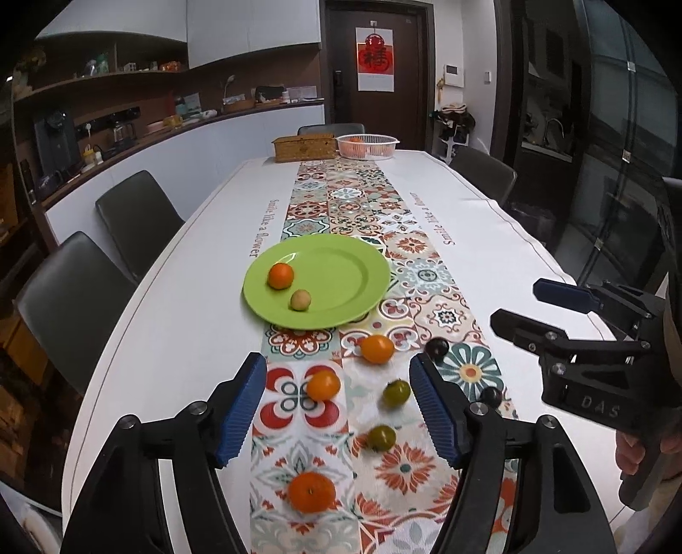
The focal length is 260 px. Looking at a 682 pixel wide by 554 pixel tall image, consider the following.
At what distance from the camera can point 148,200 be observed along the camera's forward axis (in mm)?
870

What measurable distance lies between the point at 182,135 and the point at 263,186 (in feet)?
3.411

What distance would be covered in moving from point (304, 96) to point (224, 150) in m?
0.777

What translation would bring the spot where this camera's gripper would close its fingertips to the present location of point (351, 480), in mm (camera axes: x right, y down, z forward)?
(13, 141, 63)

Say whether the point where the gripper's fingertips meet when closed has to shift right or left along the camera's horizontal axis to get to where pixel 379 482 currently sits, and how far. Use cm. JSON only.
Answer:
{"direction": "right", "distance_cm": 3.8}

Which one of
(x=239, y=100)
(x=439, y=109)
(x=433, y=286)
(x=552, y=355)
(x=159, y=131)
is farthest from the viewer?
(x=439, y=109)

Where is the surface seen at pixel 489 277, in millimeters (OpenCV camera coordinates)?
(259, -21, 397)

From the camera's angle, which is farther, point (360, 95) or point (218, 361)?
point (360, 95)

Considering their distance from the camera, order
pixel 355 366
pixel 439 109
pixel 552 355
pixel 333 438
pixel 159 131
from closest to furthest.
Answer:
pixel 552 355 → pixel 333 438 → pixel 355 366 → pixel 159 131 → pixel 439 109

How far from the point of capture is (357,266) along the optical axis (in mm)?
416

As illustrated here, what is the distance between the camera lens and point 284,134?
171.7 cm

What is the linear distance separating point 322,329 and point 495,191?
69.2 centimetres

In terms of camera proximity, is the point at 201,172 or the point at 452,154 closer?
the point at 201,172

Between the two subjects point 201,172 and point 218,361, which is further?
point 201,172

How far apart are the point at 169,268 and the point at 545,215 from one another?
101.48 inches

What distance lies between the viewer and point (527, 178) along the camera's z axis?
1.624m

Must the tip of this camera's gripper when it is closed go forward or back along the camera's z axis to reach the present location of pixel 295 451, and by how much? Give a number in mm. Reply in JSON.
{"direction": "forward", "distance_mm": 87}

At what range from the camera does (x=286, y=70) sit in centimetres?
154.1

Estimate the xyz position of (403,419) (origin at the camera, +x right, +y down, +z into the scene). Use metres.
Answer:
(0.066, 0.132, 0.238)

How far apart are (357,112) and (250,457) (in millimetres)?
2535

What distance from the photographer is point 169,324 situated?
347mm

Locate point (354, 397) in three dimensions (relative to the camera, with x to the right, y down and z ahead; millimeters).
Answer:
(18, 114, 261)

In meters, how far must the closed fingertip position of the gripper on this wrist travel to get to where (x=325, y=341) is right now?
0.191

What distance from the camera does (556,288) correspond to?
141mm

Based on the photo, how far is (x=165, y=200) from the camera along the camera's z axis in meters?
0.967

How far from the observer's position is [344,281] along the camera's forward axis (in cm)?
39.2

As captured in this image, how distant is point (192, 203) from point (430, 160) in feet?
4.508
